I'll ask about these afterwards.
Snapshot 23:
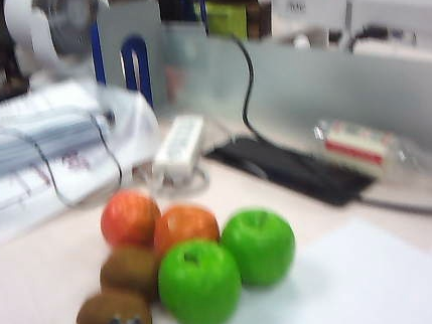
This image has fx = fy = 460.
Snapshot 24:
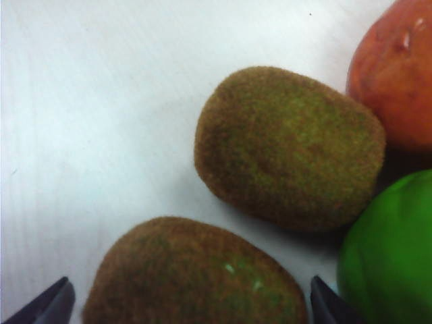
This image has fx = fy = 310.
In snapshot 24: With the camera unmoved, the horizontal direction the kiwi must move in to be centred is left.
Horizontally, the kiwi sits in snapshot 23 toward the left.
